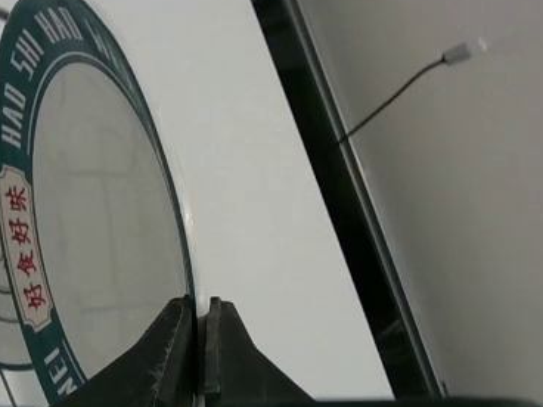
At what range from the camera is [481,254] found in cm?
89.2

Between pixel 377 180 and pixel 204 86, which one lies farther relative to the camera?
pixel 377 180

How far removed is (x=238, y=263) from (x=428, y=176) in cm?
42.2

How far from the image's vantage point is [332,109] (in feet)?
3.164

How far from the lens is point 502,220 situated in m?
0.862

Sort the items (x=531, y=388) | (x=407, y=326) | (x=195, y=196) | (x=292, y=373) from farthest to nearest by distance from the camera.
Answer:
(x=407, y=326), (x=531, y=388), (x=292, y=373), (x=195, y=196)

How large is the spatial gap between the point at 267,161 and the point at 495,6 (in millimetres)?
381

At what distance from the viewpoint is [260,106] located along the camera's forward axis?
2.294 feet

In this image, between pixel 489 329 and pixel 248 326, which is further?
pixel 489 329

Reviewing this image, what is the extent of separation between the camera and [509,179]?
841mm

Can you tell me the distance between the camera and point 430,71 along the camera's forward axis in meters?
0.872

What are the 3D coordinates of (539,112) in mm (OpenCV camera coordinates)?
(353, -119, 798)

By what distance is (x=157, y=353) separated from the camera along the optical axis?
0.100 meters

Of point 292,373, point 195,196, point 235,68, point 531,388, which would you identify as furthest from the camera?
point 531,388

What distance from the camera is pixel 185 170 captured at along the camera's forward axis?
1.928ft

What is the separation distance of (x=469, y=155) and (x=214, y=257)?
0.461 meters

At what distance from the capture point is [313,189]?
0.738 metres

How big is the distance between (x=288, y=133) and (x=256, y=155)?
7.4 centimetres

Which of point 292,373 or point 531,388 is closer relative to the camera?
point 292,373

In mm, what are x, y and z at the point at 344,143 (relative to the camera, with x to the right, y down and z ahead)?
(118, -97, 967)

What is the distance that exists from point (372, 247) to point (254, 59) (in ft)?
1.346

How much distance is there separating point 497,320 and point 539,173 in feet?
0.775

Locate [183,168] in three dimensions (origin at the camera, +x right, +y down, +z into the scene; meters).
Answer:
(-0.090, -0.035, 0.587)
